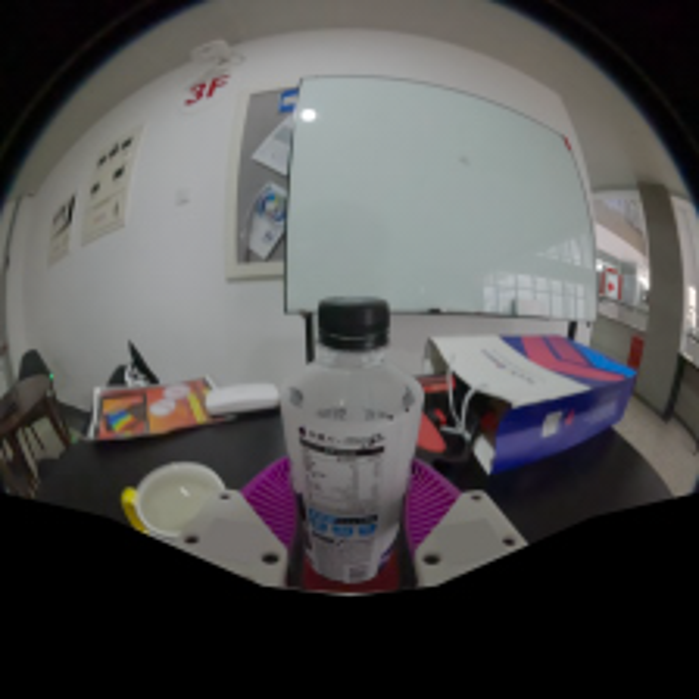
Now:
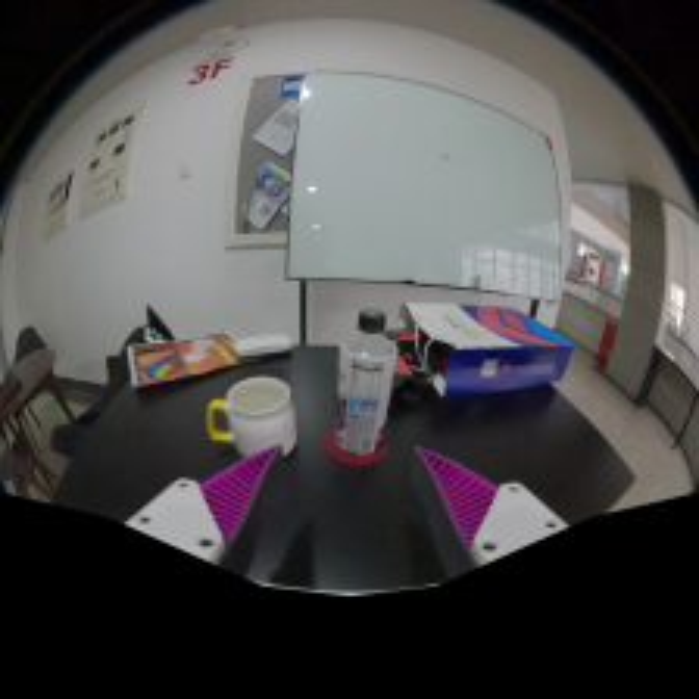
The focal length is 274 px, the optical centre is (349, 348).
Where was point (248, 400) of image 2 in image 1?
[179, 497]
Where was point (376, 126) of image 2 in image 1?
[382, 129]
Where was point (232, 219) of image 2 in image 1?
[233, 247]
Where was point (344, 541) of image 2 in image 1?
out of view
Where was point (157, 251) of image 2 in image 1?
[156, 282]
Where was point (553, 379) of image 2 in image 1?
[615, 420]
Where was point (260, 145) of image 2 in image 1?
[259, 164]
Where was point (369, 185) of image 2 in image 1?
[380, 196]
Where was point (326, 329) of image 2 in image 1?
hidden
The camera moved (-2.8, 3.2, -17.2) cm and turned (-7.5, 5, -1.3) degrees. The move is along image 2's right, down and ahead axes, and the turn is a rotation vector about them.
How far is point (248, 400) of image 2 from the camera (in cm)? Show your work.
Same point in image 1: (179, 497)
Lens distortion: too large to triangulate
Estimated depth ≈ 34.8 cm
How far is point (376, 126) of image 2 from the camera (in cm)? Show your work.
Same point in image 1: (382, 129)
Lens distortion: too large to triangulate
Estimated depth ≈ 71.6 cm
